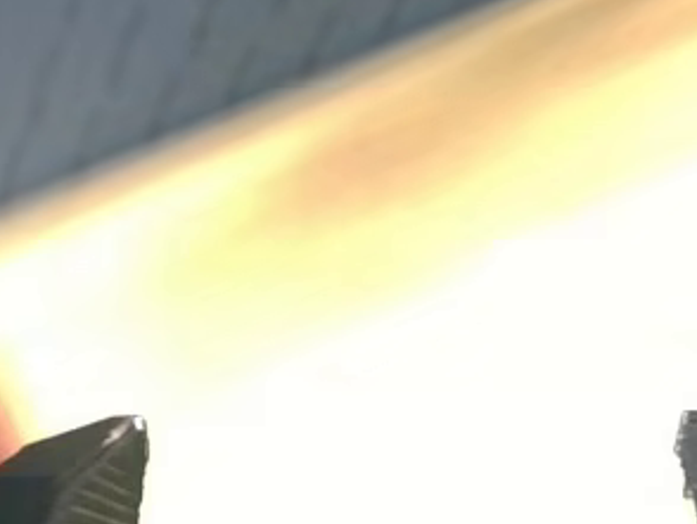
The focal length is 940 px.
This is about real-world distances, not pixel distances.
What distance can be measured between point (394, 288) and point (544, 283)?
1.46 inches

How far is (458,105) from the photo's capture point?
0.264 metres

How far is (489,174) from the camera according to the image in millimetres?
249

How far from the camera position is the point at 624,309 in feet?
0.712

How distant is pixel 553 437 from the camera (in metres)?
0.204

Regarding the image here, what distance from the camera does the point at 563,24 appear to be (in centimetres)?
26.9

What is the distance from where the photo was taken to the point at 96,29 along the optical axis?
23.4 centimetres

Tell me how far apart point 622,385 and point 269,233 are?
0.338ft

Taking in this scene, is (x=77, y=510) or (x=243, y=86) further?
(x=243, y=86)

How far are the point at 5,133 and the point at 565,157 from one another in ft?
0.477

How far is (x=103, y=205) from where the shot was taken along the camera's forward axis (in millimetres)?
275

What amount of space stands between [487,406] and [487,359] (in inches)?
0.48

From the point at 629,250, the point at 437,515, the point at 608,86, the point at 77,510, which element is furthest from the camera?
the point at 608,86

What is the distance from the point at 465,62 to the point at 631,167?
6.0cm

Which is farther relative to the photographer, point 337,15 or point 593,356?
point 337,15

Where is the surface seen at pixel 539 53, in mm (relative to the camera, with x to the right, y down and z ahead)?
(53, -57, 266)

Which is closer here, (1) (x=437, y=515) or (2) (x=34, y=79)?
(1) (x=437, y=515)

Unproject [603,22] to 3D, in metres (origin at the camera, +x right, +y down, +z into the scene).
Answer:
(0.070, -0.066, 0.266)

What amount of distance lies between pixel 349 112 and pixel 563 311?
3.56 inches

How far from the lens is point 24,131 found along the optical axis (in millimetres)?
249

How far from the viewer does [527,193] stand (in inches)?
9.54

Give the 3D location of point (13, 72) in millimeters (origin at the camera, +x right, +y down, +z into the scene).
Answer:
(-83, -46, 235)

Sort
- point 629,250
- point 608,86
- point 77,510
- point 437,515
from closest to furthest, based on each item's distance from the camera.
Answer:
point 77,510, point 437,515, point 629,250, point 608,86
